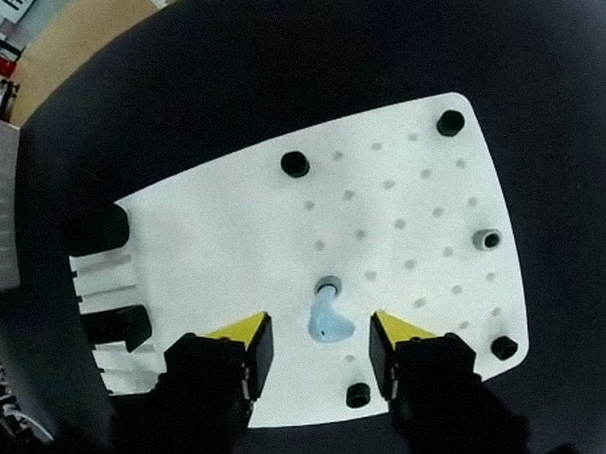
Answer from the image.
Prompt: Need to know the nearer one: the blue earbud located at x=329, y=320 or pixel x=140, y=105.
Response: the blue earbud located at x=329, y=320

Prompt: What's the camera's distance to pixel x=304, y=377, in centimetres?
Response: about 13.3 cm

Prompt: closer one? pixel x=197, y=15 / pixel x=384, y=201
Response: pixel x=384, y=201

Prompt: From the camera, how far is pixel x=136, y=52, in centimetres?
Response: about 17.6 cm

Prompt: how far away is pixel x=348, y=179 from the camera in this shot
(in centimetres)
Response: about 13.2 cm

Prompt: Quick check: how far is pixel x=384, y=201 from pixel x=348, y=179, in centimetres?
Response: about 2.0 cm

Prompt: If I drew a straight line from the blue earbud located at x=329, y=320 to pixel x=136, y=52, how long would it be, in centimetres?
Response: about 25.0 cm

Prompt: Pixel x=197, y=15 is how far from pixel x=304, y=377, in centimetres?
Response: about 26.0 cm

